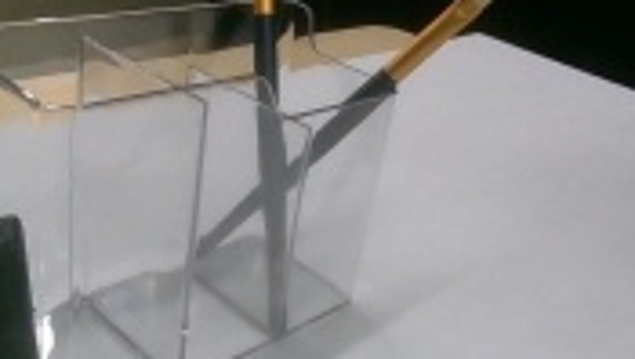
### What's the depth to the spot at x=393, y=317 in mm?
291

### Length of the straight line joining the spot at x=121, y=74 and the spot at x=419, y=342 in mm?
141

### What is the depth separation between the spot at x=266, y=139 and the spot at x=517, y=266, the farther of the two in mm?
119

